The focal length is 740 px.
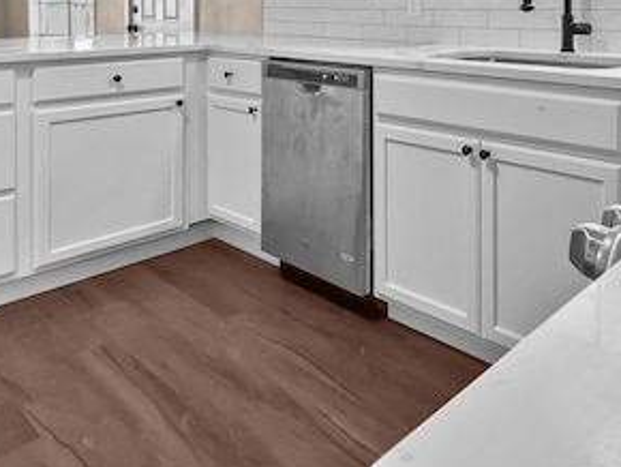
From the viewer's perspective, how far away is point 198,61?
11.4ft

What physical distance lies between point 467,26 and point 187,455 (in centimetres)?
195

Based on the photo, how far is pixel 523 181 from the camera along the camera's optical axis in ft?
6.78

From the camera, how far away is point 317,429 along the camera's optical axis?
6.76 ft

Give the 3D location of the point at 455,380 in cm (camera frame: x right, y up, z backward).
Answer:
(45, -44, -228)

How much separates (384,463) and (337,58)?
7.99 ft

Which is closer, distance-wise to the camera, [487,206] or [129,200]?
[487,206]

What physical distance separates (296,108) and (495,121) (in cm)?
100

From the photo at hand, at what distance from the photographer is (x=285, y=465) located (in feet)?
6.28

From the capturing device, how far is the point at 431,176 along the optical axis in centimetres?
237

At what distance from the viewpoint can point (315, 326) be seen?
107 inches

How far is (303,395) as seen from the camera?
224 centimetres

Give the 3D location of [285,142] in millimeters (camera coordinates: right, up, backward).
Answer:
(-87, 364, -2977)

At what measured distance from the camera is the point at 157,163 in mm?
3401

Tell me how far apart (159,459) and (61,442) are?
0.29 metres

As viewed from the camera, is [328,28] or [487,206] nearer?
[487,206]

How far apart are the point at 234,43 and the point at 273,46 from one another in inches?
13.3

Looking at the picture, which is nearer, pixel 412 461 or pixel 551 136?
pixel 412 461

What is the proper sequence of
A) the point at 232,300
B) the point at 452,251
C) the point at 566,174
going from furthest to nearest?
the point at 232,300 → the point at 452,251 → the point at 566,174

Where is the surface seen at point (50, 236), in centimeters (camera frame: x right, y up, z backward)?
(-97, 0, -312)

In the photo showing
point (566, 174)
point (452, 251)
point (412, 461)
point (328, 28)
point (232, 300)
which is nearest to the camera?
point (412, 461)

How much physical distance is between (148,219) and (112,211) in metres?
0.18

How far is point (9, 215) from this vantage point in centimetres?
299
